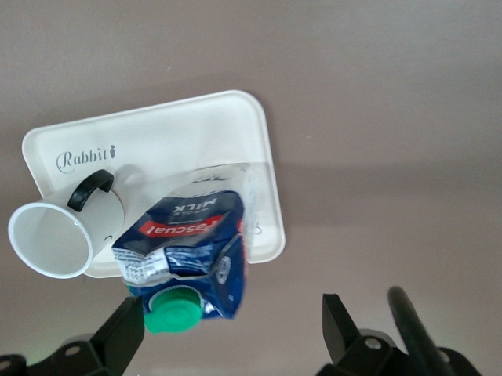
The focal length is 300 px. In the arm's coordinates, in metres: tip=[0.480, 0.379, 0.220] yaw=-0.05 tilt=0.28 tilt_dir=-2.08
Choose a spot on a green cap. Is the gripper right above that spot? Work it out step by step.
Green cap: at (176, 309)
Going straight down, the gripper lands at: (243, 259)
Gap right in the image ~ -0.028 m
Gap up in the image ~ 0.000 m
Image right, in the arm's axes = (cos(yaw), sin(yaw)) = (cos(-0.05), sin(-0.05)) = (0.999, -0.050)
Image up, in the arm's axes = (-sin(yaw), cos(yaw)) = (0.050, 0.999)
Move = gap right * image right + gap up * image up = -0.028 * (0.999, -0.050) + 0.000 * (0.050, 0.999) = (-0.028, 0.001) m
Target = tip + move = (0.480, 0.379) + (-0.028, 0.001) = (0.452, 0.380) m
Distance to move = sqrt((-0.028)**2 + 0.001**2) = 0.028 m
Lined up (within 0.02 m)? 0.028 >= 0.02, so no
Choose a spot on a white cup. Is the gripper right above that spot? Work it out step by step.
White cup: at (60, 231)
Going straight down, the gripper lands at: (243, 259)
Gap right in the image ~ -0.246 m
Gap up in the image ~ -0.064 m, after correcting for the viewing angle (in raw pixels, the point is above the landing spot)
Image right, in the arm's axes = (cos(yaw), sin(yaw)) = (cos(-0.05), sin(-0.05)) = (0.999, -0.050)
Image up, in the arm's axes = (-sin(yaw), cos(yaw)) = (0.050, 0.999)
Move = gap right * image right + gap up * image up = -0.246 * (0.999, -0.050) + (-0.064) * (0.050, 0.999) = (-0.249, -0.052) m
Target = tip + move = (0.480, 0.379) + (-0.249, -0.052) = (0.231, 0.327) m
Distance to move = sqrt((-0.249)**2 + (-0.052)**2) = 0.254 m
Lined up (within 0.02 m)? 0.254 >= 0.02, so no
